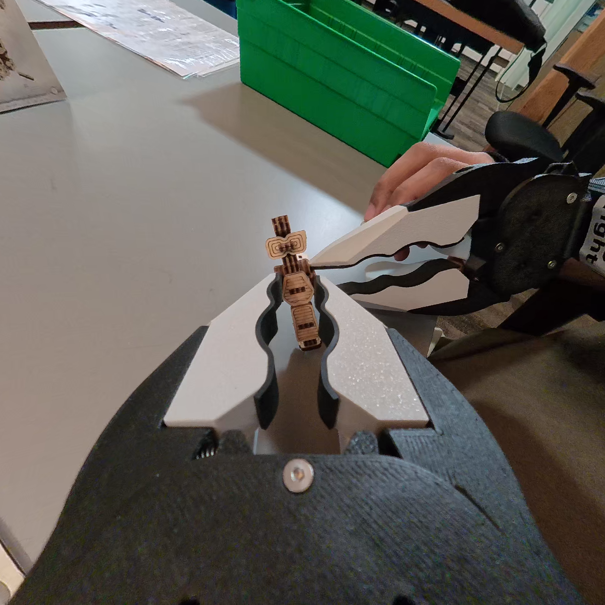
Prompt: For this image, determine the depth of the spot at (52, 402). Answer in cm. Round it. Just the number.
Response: 14

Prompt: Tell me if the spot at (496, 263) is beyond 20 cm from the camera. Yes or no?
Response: No.

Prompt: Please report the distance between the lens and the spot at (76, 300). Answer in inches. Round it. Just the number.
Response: 7

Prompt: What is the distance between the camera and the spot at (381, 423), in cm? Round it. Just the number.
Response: 6

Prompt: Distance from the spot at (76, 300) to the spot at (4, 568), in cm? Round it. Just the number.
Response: 13

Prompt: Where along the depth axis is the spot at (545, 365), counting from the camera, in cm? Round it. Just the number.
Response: 20

